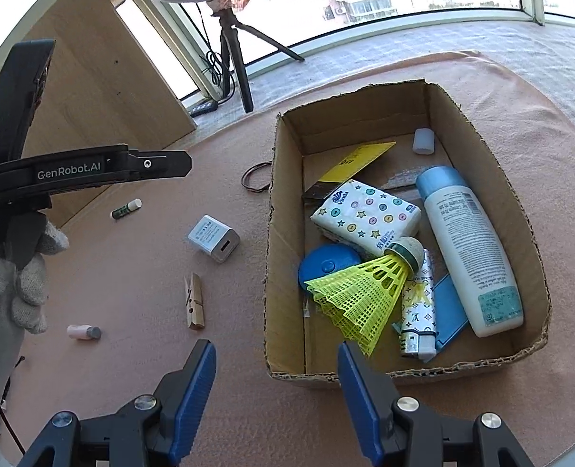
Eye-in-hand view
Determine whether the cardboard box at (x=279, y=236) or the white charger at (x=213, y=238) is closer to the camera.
the cardboard box
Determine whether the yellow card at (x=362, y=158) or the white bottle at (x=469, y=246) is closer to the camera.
the white bottle
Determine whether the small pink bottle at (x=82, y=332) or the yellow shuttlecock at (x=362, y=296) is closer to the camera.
the yellow shuttlecock
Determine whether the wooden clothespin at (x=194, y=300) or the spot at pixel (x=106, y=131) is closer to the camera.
the wooden clothespin at (x=194, y=300)
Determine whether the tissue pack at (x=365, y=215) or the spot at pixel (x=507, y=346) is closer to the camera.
the spot at pixel (x=507, y=346)
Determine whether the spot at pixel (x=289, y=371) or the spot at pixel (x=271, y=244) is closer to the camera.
the spot at pixel (x=289, y=371)
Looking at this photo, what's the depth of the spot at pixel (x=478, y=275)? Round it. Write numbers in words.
fifteen centimetres
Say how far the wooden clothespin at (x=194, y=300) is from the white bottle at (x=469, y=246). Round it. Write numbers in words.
twenty-four centimetres
